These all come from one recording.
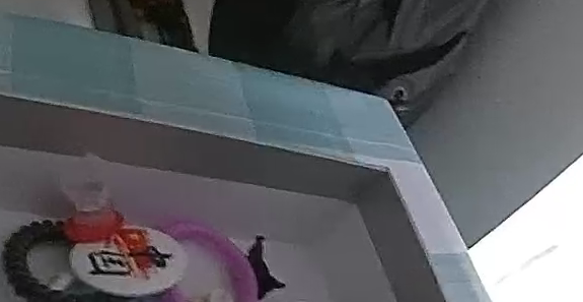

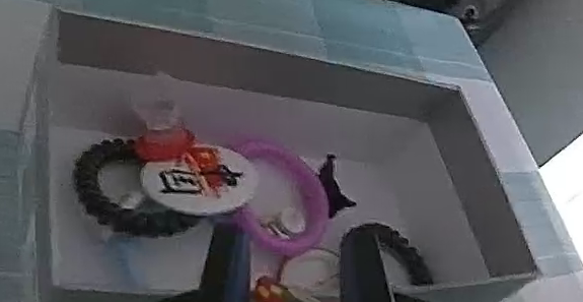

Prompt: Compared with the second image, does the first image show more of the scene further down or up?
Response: up

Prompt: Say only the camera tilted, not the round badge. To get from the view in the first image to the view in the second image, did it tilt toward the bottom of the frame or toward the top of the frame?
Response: toward the bottom of the frame

